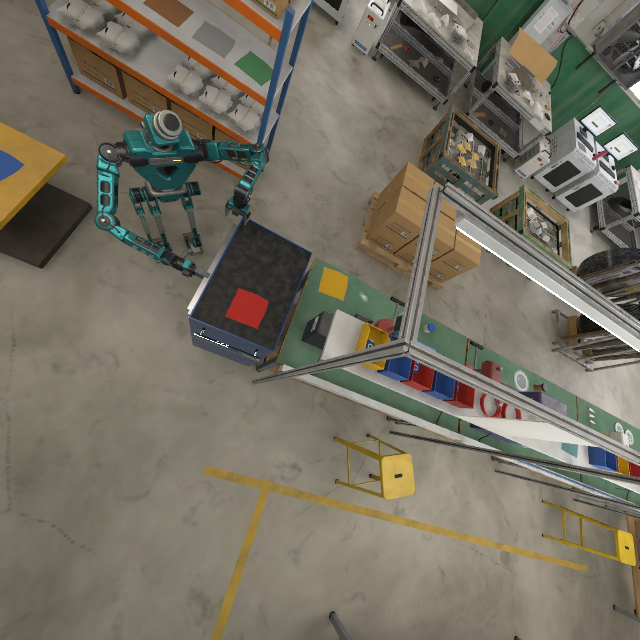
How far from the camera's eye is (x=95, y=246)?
6.924 feet

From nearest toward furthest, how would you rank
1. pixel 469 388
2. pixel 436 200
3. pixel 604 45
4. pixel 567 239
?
pixel 436 200 < pixel 469 388 < pixel 567 239 < pixel 604 45

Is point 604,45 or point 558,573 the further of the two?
point 604,45

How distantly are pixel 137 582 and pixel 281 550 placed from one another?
37.22 inches

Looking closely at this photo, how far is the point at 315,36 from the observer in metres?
3.762

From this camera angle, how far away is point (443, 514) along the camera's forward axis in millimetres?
2727

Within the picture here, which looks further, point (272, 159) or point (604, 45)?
point (604, 45)

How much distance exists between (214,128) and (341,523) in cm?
358.1

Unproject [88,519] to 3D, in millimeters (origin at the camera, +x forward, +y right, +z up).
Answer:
(1727, -1465, -1263)

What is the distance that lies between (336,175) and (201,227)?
1755mm

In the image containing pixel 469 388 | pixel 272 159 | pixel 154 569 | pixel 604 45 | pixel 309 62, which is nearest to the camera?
pixel 469 388

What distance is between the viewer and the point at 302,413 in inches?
95.34

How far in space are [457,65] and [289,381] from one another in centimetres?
671.6

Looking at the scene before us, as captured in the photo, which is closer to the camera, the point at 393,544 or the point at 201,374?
the point at 201,374

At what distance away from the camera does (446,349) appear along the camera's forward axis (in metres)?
2.199

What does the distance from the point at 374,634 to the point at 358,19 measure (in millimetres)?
7545

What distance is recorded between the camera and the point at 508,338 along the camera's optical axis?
3.800 meters

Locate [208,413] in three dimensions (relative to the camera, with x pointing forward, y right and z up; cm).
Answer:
(213.4, -87.2, -73.1)

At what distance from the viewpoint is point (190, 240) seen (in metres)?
2.077

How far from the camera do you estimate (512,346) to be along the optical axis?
3792mm

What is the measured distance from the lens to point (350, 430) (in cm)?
255.9

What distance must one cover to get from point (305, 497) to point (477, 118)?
6.128 meters

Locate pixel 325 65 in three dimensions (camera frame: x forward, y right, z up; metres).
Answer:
(3.696, 0.074, 3.447)
